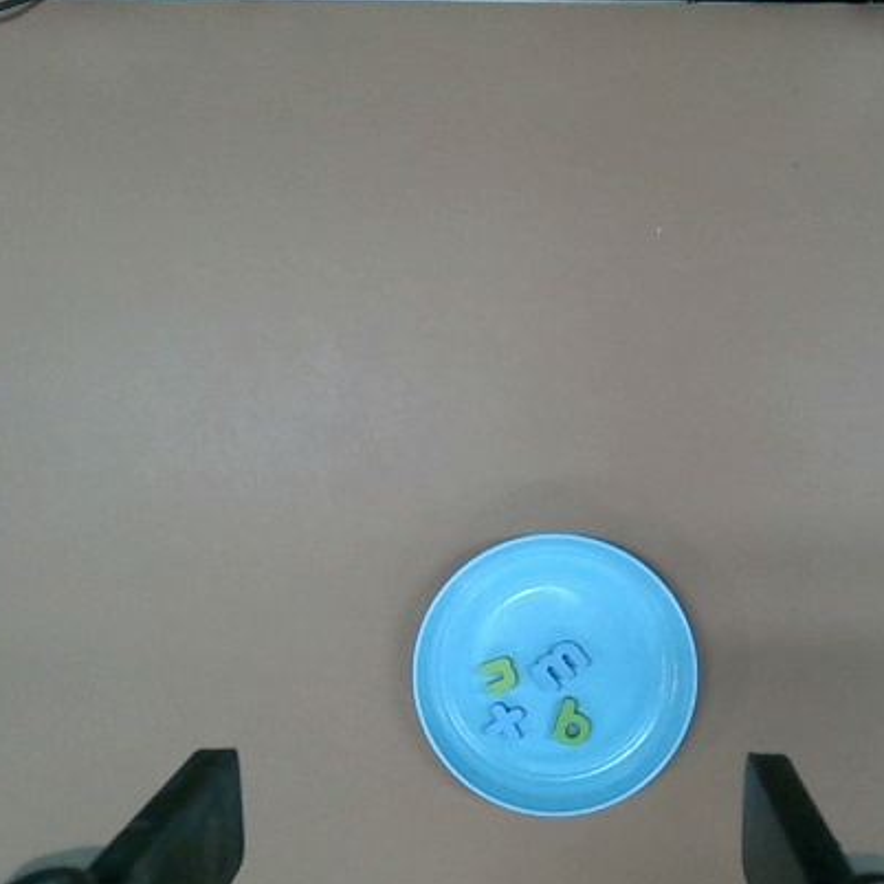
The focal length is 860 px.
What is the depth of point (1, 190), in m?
0.624
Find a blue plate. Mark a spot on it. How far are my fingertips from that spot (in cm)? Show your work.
Where the fingertips would meet: at (492, 802), depth: about 16.4 cm
Blue plate: at (555, 647), depth: about 61.7 cm
Ahead = object depth - fingertip depth = 61.7 - 16.4 = 45.3 cm
Right of the fingertips: about 1.7 cm
Down from the fingertips: about 5.9 cm
Total distance = sqrt(ahead^2 + right^2 + down^2) = sqrt(45.3^2 + 1.7^2 + 5.9^2) = 45.7 cm
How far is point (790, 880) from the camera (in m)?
0.121
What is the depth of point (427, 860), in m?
0.623
